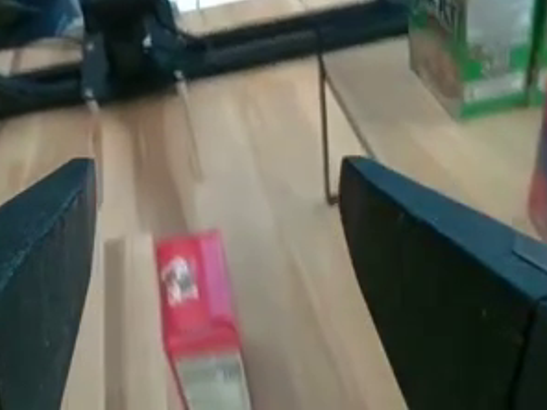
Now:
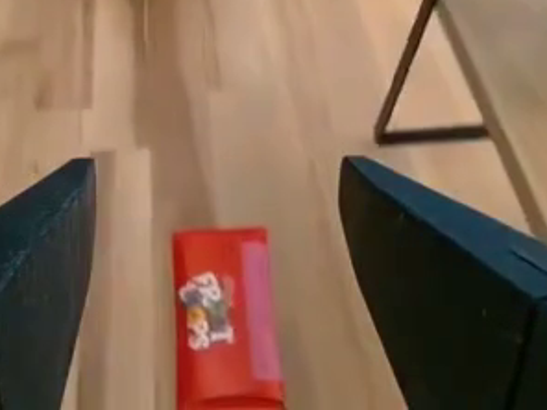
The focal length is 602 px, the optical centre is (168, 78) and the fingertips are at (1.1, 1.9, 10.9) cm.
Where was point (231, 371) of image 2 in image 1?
[198, 315]
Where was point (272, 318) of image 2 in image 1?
[225, 281]
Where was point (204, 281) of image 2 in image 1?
[176, 263]
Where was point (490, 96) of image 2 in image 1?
[360, 128]
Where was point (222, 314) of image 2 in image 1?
[189, 280]
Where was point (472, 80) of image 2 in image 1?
[350, 121]
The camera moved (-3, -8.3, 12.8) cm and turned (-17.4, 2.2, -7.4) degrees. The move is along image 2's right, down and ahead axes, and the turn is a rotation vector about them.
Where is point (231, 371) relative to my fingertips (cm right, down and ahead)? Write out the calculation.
Match in image 1: (198, 315)
Lens distortion: small
Corrected for the turn = (198, 315) rotated by (17.4, -2.2, 7.4) degrees = (156, 122)
Shift in y = 122 - 371 = -249 px
Pixels from centre = 122 - 78 = 44 px
Depth = (focal length · move down - pixels from centre · move ahead) / shift = (602 · (-8.3) - 44 · 12.8) / (-249) = (-4996.6 - 563.2) / (-249) = -5559.8 / (-249) = 22.3 cm
Right of the camera = (x - centre x) · depth / focal length = (231 - 168) · 22.3 / 602 = 2.3 cm
Down from the camera = (y - centre y) · depth / focal length = (371 - 78) · 22.3 / 602 = 10.9 cm
Offset = (right, down, depth) - fingertips = (2.3, 10.9, 22.3) - (1.1, 1.9, 10.9) = (1.2, 9.0, 11.4) cm
Would closing now pinch that exact spot? no
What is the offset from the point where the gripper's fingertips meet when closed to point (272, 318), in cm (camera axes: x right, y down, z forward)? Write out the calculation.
Match in image 1: (225, 281)
Lens distortion: small
Corrected for the turn = (225, 281) rotated by (17.4, -2.2, 7.4) degrees = (186, 95)
Shift in y = 95 - 318 = -223 px
Pixels from centre = 95 - 78 = 17 px
Depth = (focal length · move down - pixels from centre · move ahead) / shift = (602 · (-8.3) - 17 · 12.8) / (-223) = (-4996.6 - 217.6) / (-223) = -5214.2 / (-223) = 23.4 cm
Right of the camera = (x - centre x) · depth / focal length = (272 - 168) · 23.4 / 602 = 4.0 cm
Down from the camera = (y - centre y) · depth / focal length = (318 - 78) · 23.4 / 602 = 9.3 cm
Offset = (right, down, depth) - fingertips = (4.0, 9.3, 23.4) - (1.1, 1.9, 10.9) = (2.9, 7.4, 12.5) cm
Would closing now pinch that exact spot? no
